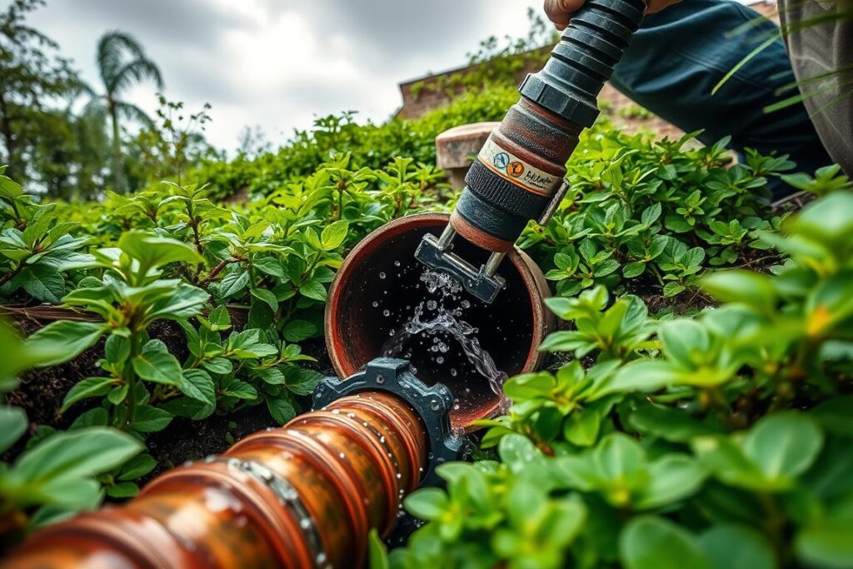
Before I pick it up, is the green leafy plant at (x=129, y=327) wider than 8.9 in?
no

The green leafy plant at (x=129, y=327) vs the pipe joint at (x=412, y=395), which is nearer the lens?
the green leafy plant

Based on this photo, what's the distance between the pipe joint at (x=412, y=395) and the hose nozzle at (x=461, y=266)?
5.4 in

